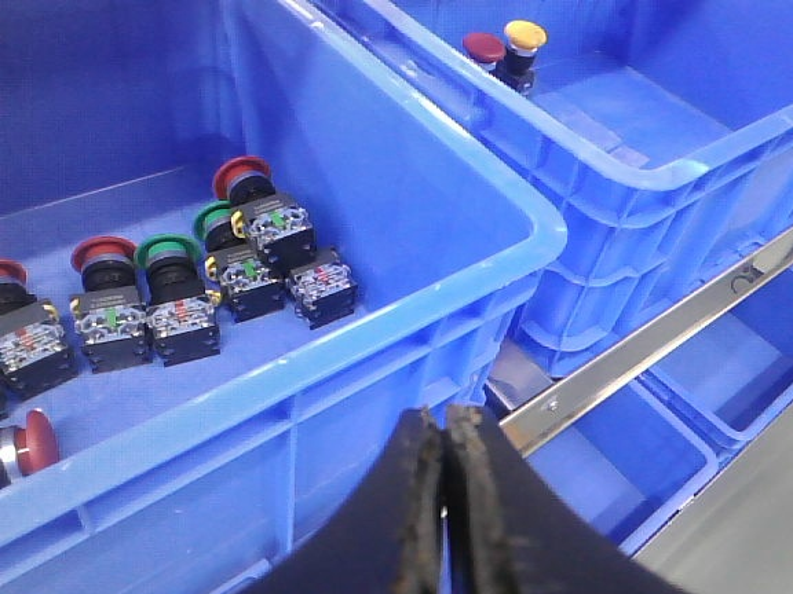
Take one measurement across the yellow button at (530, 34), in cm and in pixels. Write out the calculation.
Real size ≈ 3.7 cm
Edge pixels: (505, 34), (545, 34)
Size in pixels = 545 - 505 = 40 px
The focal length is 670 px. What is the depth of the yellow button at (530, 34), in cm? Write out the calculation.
Depth = focal length * real size / size in pixels = 670 * 3.7 / 40 = 62.0 cm
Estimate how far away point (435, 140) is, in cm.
32.8
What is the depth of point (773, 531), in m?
1.391
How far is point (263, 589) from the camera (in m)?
0.068
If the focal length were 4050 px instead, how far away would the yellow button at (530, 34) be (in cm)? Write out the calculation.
Depth = focal length * real size / size in pixels = 4050 * 3.7 / 40 = 374.6 cm
